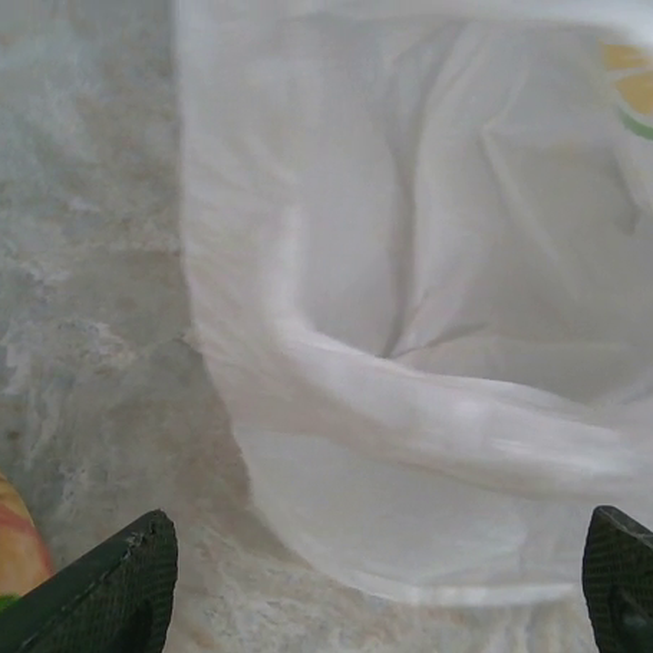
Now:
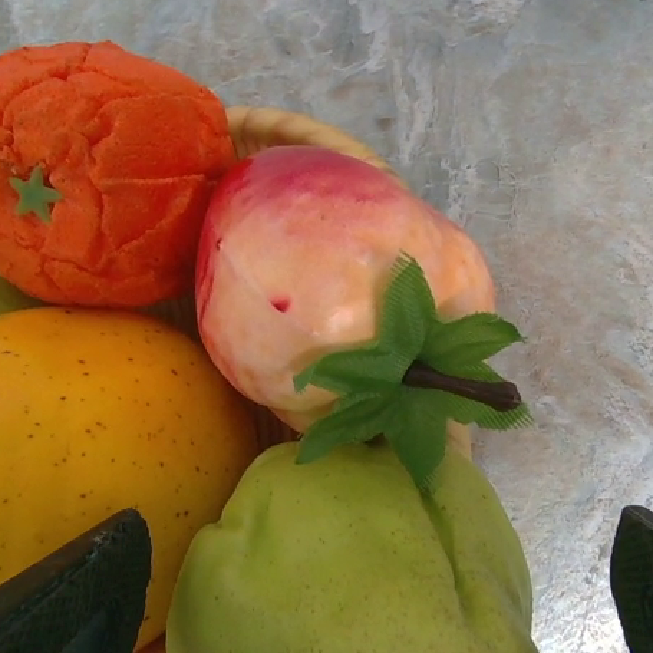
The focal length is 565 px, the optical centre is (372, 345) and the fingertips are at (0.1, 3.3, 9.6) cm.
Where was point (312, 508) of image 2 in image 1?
out of view
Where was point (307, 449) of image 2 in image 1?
out of view
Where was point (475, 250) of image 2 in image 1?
[34, 545]
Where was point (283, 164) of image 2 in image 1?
out of view
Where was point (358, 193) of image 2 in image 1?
out of view
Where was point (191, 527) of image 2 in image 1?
out of view
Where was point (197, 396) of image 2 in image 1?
out of view
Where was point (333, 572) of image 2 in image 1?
out of view
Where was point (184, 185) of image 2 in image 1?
out of view
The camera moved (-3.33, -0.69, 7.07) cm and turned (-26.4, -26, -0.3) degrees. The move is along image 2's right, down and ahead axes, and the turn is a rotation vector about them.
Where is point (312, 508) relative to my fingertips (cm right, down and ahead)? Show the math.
Match in image 1: out of view, so can't triangulate
Estimated depth ≈ 9.6 cm
Right of the camera = (x - centre x) · depth / focal length = (312 - 372) · 9.6 / 565 = -1.0 cm
Down from the camera = (y - centre y) · depth / focal length = (508 - 345) · 9.6 / 565 = 2.8 cm
From the fingertips = (right, down, depth) - fingertips = (-1.0, 2.8, 9.6) - (0.1, 3.3, 9.6) = (-1.1, -0.5, 0.0) cm
Between the fingers? yes
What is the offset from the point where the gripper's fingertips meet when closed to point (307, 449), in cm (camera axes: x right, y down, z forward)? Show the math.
Match in image 1: out of view, so can't triangulate
Estimated depth ≈ 10.1 cm
Right of the camera = (x - centre x) · depth / focal length = (307 - 372) · 10.1 / 565 = -1.2 cm
Down from the camera = (y - centre y) · depth / focal length = (449 - 345) · 10.1 / 565 = 1.9 cm
From the fingertips = (right, down, depth) - fingertips = (-1.2, 1.9, 10.1) - (0.1, 3.3, 9.6) = (-1.3, -1.4, 0.5) cm
Between the fingers? maybe
